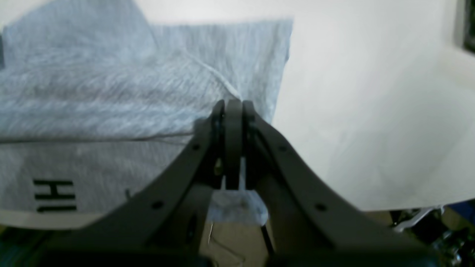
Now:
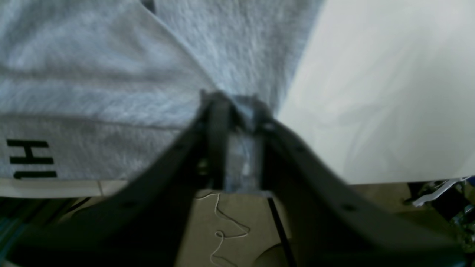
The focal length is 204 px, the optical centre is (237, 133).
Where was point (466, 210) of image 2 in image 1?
[444, 236]
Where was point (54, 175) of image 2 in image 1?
[74, 208]
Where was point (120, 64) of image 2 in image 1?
[137, 122]
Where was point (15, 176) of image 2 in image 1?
[38, 210]
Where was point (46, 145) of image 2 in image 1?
[71, 184]
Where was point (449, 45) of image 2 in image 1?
[389, 102]
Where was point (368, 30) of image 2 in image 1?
[324, 94]
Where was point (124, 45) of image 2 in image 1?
[141, 109]
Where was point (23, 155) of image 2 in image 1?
[49, 192]
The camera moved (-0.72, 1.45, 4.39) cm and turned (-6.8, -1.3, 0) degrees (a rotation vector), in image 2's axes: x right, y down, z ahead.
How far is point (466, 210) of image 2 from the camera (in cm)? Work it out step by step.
Same point in image 1: (444, 236)
Lens distortion: too large to triangulate
Depth by eye ≈ 42.2 cm
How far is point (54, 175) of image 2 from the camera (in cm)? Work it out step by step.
Same point in image 1: (74, 208)
Lens distortion: small
Without the rotation = (74, 208) rotated by (6.8, 1.3, 0) degrees = (87, 181)
Disparity in x = 87 − 54 = 33 px
Pixels from centre = 87 − 237 = -150 px
Depth = (focal length × move right − pixels from centre × move ahead) / disparity = (204 × (-0.72) − (-150) × 4.39) / 33 = (-146.88 − (-658.5)) / 33 = 511.62 / 33 = 15.5 cm
